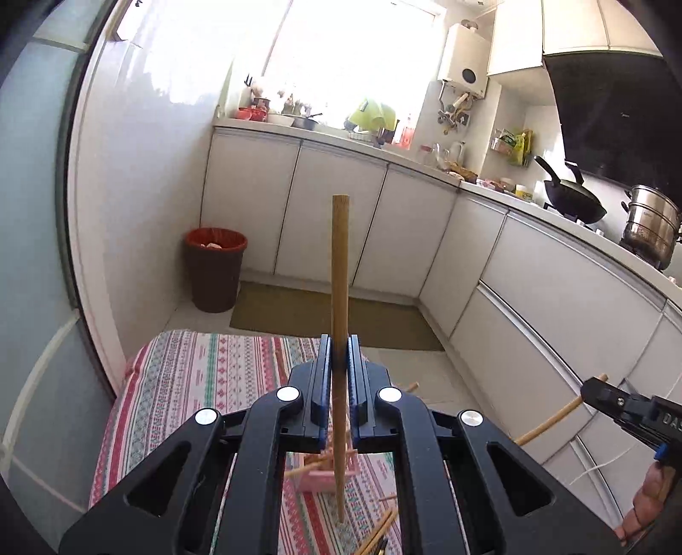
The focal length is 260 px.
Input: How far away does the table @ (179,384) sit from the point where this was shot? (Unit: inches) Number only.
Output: 15.8
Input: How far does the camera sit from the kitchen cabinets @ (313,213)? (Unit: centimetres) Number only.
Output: 115.6
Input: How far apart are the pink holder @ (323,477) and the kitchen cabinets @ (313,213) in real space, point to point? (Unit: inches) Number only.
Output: 41.4
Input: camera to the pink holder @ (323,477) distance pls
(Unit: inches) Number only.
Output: 10.3
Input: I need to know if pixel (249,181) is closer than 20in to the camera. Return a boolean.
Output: False
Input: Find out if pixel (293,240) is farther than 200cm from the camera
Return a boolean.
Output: False
